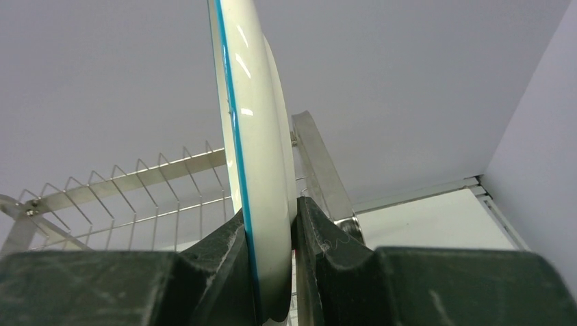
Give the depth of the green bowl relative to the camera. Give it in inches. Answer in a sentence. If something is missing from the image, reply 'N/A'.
N/A

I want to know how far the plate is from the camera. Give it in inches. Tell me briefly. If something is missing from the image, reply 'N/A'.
Approximately 3.5 inches.

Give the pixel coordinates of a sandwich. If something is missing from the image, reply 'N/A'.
N/A

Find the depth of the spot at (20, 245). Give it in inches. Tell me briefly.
Somewhere near 14.1 inches.

